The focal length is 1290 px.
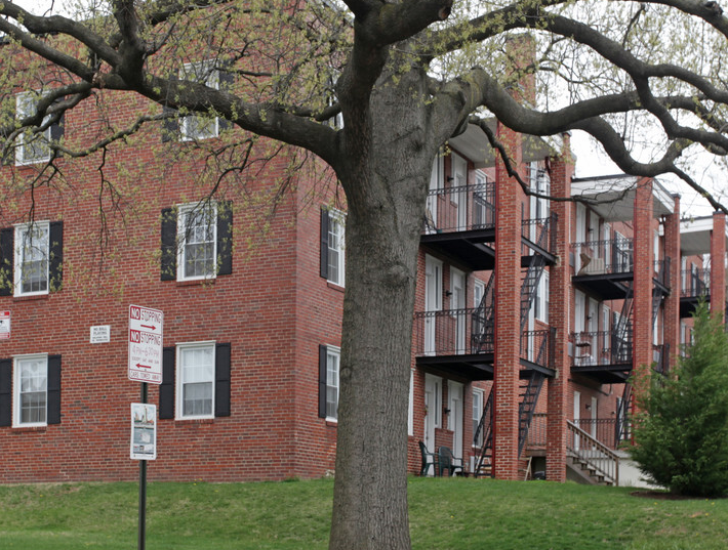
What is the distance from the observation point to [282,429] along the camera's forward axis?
25.7m

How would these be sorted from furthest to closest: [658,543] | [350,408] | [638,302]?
[638,302], [658,543], [350,408]

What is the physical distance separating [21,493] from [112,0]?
1614 cm

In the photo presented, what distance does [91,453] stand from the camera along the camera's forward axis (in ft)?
90.7

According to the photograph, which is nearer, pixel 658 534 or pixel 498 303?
pixel 658 534

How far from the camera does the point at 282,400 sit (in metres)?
25.8

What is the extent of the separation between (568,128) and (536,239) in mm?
17992

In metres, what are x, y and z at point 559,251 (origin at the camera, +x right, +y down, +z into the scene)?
(4.92, -0.60, 32.66)

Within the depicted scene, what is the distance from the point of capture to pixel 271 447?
25.8 metres

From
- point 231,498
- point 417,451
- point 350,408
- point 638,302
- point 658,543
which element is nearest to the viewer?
point 350,408

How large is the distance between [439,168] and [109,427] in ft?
33.2

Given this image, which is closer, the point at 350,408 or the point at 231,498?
the point at 350,408

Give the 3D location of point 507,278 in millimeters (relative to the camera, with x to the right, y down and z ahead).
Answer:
(3091, 63, 28048)

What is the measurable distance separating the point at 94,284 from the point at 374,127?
48.1ft

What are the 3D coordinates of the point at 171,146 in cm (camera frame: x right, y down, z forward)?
(-261, -174, 1743)

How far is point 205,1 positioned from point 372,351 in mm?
4376

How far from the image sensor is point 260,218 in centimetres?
2416

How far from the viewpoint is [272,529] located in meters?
22.0

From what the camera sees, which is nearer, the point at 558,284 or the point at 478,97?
the point at 478,97

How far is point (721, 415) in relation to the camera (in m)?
22.4

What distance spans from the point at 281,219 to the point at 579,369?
45.7ft

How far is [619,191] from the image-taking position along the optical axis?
121 ft

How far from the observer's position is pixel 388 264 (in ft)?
45.6
